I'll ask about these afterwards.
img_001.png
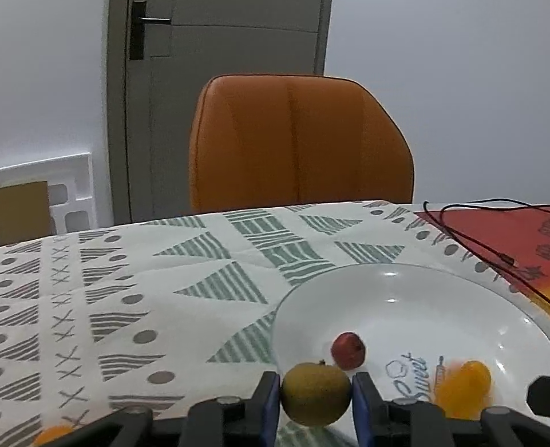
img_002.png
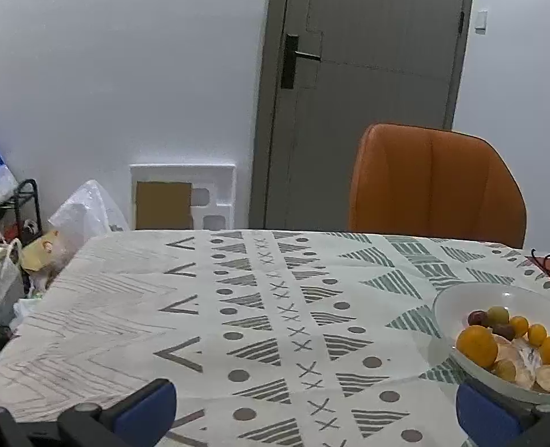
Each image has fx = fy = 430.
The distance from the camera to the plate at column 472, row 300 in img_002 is 44 cm.
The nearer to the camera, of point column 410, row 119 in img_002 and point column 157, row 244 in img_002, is point column 157, row 244 in img_002.
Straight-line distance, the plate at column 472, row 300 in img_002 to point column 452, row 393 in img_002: 14 cm.
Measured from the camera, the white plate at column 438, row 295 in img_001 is 33 cm away.
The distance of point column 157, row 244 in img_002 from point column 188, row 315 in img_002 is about 19 cm.
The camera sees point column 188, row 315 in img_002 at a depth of 42 cm.
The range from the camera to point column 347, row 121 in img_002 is 177 cm.
